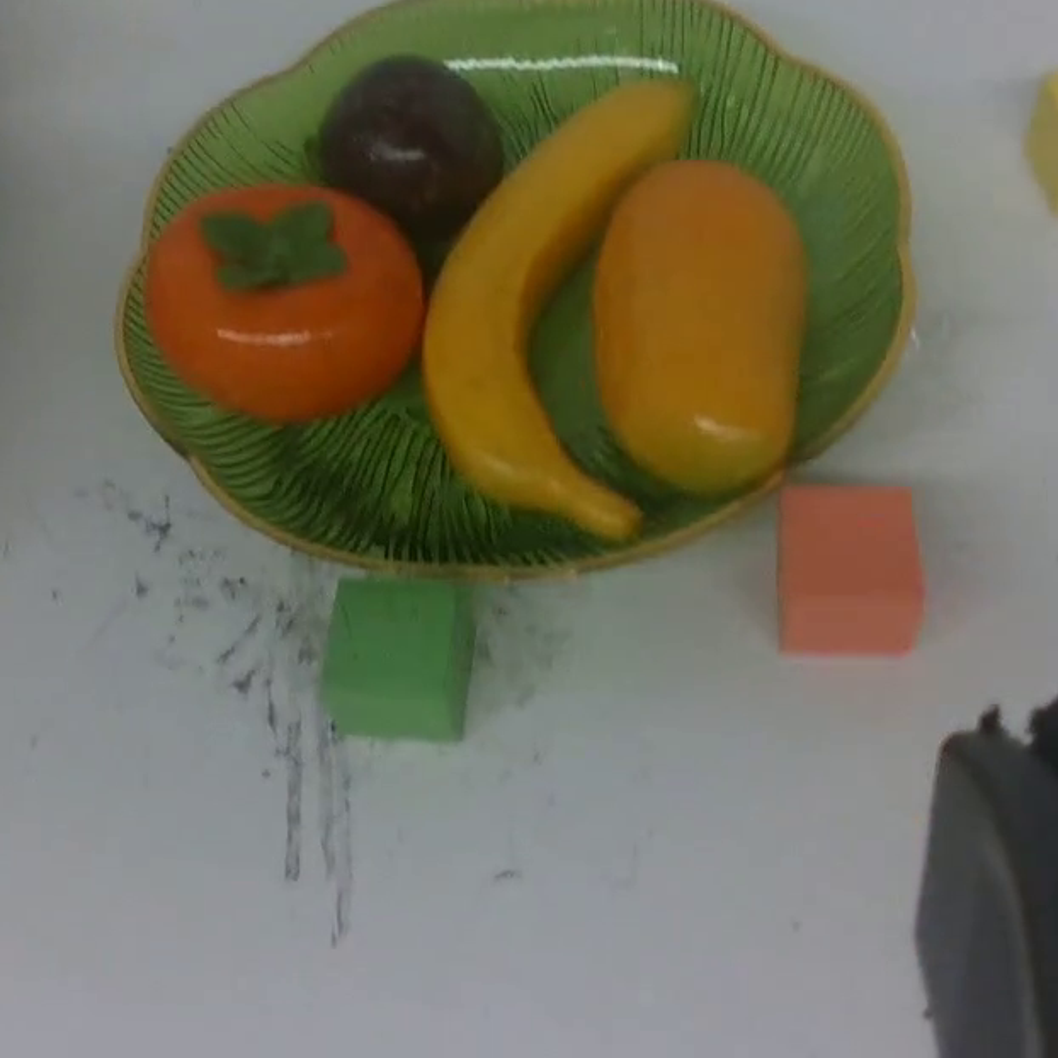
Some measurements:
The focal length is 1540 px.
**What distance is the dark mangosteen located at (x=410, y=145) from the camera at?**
The camera is 49.8cm from the dark mangosteen located at (x=410, y=145).

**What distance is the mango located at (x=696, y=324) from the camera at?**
The camera is 43.5cm from the mango located at (x=696, y=324).

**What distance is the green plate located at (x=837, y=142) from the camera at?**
The camera is 50.0cm from the green plate located at (x=837, y=142).

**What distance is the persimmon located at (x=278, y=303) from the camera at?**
The camera is 45.8cm from the persimmon located at (x=278, y=303).

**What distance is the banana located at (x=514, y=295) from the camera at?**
The camera is 47.9cm from the banana located at (x=514, y=295).

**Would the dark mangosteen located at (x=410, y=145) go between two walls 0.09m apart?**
Yes.

